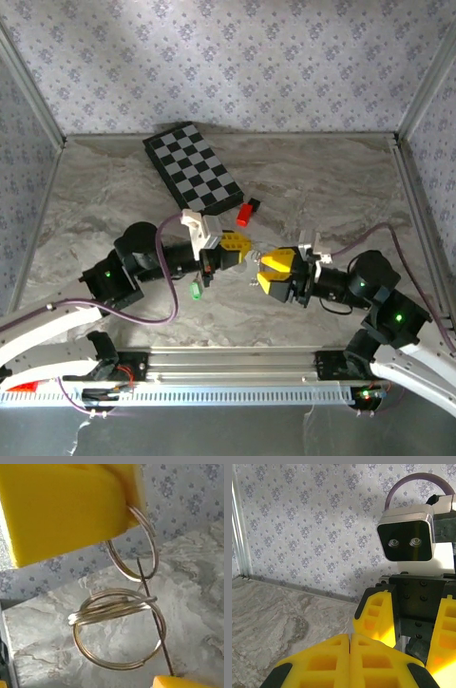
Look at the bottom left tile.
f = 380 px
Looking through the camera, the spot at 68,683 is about 54.3 cm away.
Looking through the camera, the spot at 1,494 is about 9.9 cm away.
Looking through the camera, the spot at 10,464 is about 9.6 cm away.
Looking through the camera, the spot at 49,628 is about 66.5 cm away.
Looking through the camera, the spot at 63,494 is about 9.7 cm away.
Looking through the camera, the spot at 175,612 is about 61.9 cm away.
